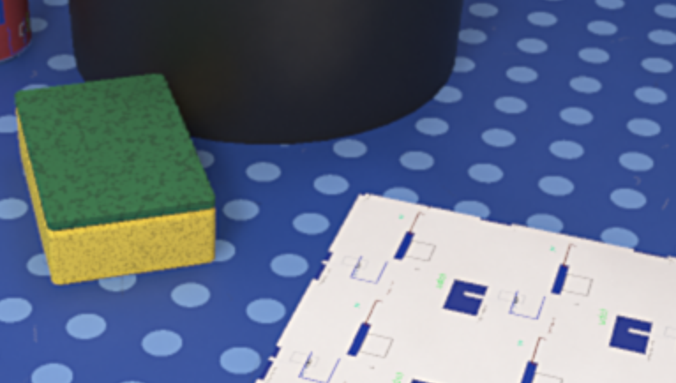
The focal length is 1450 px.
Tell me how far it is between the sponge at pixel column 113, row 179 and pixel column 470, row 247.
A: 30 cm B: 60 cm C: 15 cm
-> C
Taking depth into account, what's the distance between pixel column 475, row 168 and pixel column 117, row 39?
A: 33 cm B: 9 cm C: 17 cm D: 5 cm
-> C
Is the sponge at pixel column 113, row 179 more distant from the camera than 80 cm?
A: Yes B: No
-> B
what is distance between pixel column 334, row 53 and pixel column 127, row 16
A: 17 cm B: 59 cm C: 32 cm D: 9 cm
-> D
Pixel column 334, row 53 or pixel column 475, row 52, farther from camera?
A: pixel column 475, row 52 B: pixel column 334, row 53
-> A
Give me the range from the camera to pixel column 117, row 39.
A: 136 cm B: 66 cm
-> B
